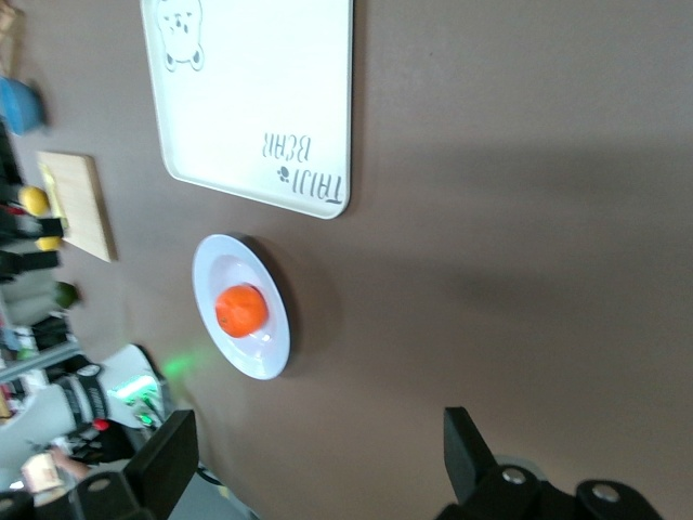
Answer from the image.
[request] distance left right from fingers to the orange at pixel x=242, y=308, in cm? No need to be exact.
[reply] Around 13 centimetres left.
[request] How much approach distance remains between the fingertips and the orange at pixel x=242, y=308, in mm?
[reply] The orange at pixel x=242, y=308 is 401 millimetres ahead.
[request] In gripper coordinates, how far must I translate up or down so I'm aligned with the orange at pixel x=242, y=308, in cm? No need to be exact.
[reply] Move the gripper 5 centimetres down.
